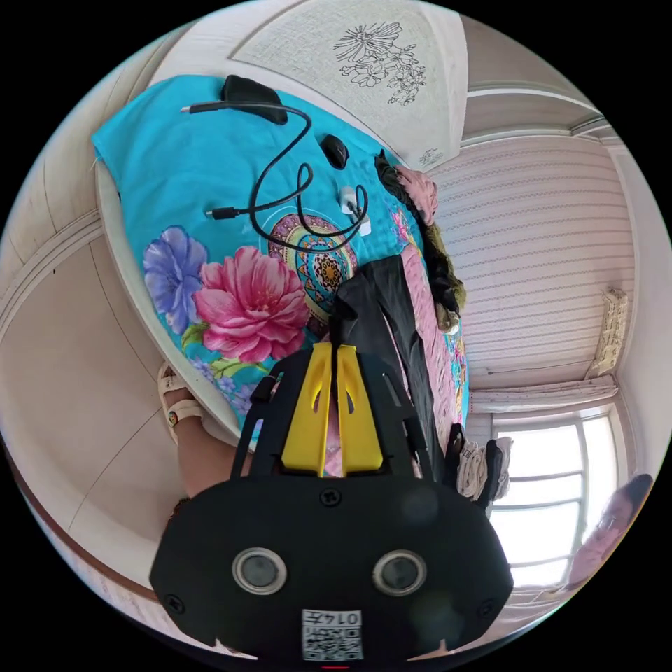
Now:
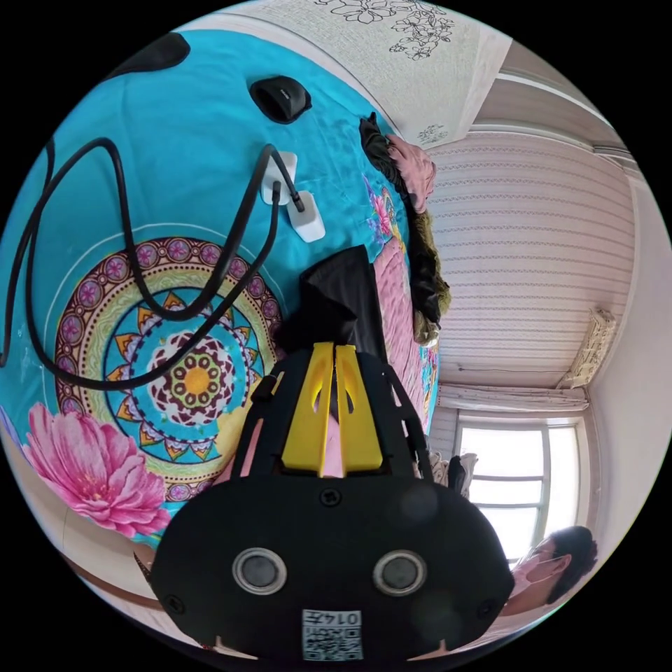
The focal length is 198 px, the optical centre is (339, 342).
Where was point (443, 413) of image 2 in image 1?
[478, 419]
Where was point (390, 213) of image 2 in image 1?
[405, 226]
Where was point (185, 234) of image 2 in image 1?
[320, 217]
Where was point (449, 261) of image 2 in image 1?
[464, 268]
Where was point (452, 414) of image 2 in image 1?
[486, 419]
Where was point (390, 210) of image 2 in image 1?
[405, 224]
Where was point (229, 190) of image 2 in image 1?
[330, 204]
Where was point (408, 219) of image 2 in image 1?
[420, 231]
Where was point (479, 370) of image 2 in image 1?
[507, 372]
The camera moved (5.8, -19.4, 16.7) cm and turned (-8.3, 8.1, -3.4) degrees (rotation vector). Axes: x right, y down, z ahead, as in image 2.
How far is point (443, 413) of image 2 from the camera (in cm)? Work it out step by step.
In image 1: (478, 419)
Lens distortion: too large to triangulate
Estimated depth ≈ 259.0 cm
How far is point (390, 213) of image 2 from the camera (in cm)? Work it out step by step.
In image 1: (405, 226)
Lens distortion: too large to triangulate
Estimated depth ≈ 63.1 cm
